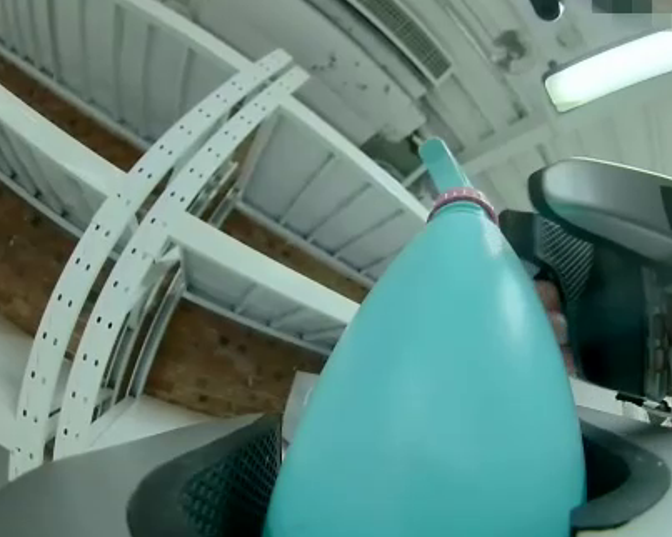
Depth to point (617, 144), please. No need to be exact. Approximately 89 cm.
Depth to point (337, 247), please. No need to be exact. Approximately 125 cm.
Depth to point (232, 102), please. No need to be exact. Approximately 55 cm.
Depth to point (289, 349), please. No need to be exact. Approximately 115 cm.
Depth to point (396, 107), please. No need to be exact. Approximately 121 cm.
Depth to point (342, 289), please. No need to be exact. Approximately 138 cm.
